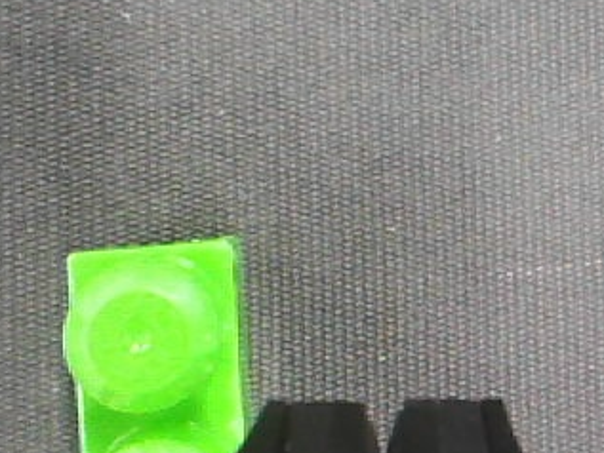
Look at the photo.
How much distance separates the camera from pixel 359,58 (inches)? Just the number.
8.9
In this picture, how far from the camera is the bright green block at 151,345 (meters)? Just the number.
0.168
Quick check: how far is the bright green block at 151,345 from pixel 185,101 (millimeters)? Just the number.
76
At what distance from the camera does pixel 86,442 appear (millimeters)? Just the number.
186
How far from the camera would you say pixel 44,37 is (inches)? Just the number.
8.8
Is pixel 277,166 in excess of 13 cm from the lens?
yes
